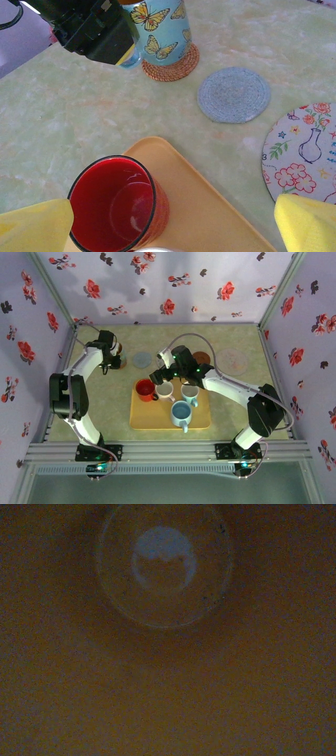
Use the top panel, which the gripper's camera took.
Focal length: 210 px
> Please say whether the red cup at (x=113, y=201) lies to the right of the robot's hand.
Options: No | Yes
No
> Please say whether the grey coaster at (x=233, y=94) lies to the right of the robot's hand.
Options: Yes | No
Yes
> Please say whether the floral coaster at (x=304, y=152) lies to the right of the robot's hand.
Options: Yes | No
Yes
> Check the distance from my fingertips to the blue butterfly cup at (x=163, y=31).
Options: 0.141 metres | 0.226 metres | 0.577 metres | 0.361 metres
0.226 metres
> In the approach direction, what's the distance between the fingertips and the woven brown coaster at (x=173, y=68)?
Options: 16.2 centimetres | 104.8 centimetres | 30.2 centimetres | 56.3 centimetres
30.2 centimetres
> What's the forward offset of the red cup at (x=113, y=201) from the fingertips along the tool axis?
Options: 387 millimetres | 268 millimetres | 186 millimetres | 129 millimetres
129 millimetres
